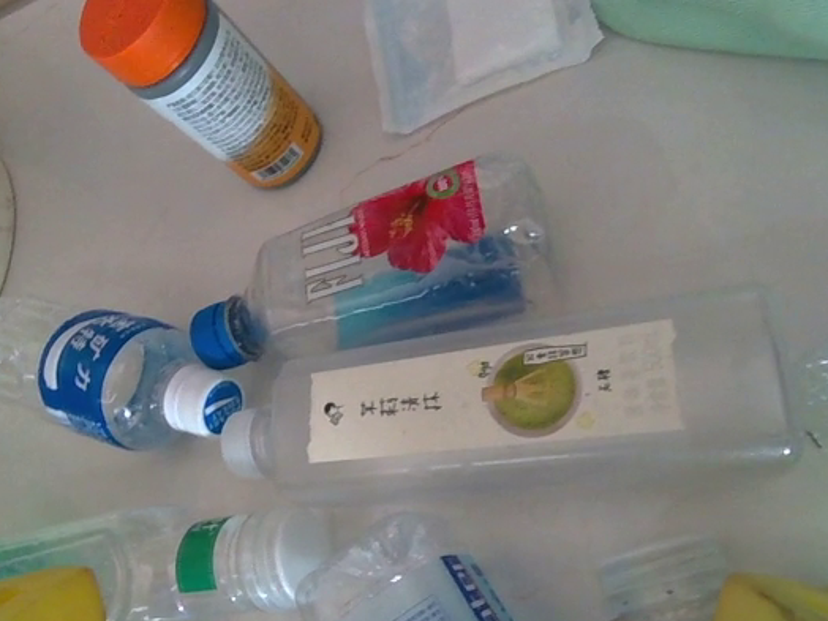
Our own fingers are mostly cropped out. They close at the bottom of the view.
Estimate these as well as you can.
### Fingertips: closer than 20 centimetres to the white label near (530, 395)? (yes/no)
yes

